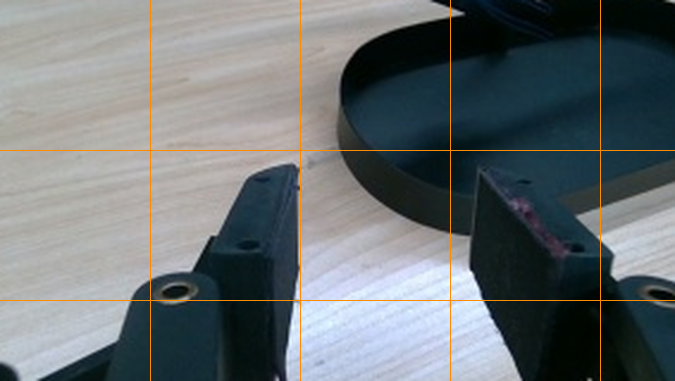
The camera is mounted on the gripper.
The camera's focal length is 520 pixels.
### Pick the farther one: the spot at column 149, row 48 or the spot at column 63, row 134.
The spot at column 149, row 48 is farther.

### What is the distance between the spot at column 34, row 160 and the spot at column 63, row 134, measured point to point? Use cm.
Just about 2.3 centimeters.

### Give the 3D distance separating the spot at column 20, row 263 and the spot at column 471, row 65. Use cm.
About 29.4 centimeters.

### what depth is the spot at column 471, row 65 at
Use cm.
I'd estimate 35.9 centimeters.

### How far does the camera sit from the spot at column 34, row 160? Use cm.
28.1 centimeters.

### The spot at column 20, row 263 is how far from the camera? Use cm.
24.0 centimeters or so.

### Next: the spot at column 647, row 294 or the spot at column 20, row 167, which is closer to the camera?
Should be the spot at column 647, row 294.

